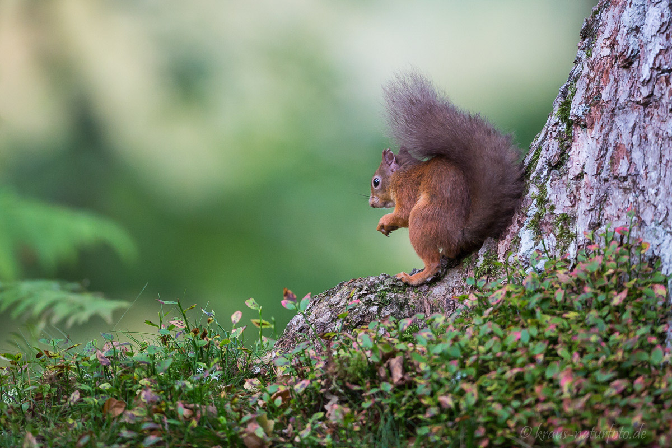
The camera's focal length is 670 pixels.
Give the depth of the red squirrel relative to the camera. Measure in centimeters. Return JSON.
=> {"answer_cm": 67.4}
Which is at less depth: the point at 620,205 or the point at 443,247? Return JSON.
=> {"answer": "point at 620,205"}
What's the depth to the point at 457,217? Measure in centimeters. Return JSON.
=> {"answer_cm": 65.5}
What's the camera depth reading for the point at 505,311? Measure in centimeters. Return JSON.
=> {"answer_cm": 52.5}
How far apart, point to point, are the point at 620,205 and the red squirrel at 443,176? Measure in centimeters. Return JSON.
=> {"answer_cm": 18.2}
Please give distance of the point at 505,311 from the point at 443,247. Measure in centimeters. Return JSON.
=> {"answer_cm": 15.0}
